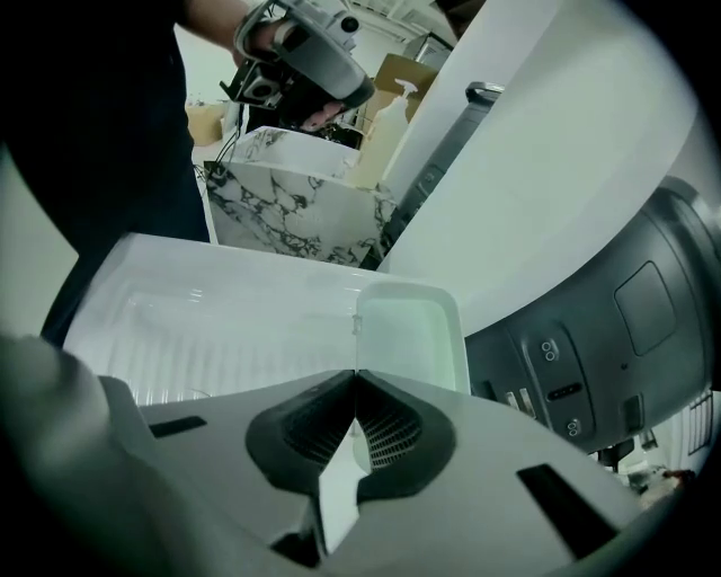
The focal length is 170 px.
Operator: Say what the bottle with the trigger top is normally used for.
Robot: Spraying liquid, such as cleaner
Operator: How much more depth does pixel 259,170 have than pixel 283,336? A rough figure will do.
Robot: 0.12 metres
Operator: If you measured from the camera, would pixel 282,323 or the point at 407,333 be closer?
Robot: The point at 407,333
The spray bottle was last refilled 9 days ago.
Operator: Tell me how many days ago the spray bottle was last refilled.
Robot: The spray bottle was last refilled 9 days ago.
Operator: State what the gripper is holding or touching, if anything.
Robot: A thin, pale, flat piece, apparently between the jaws
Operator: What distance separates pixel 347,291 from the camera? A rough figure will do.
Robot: 0.20 metres
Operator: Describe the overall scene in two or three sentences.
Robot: A gripper with dark ribbed jaws points toward a white basin-like surface with a pale green rectangular tray or bin beside it. Behind it are a black-and-white marbled surface and a white spray bottle, and a person in dark clothes holds a handheld device. Dark grey robot-like equipment is on the right.
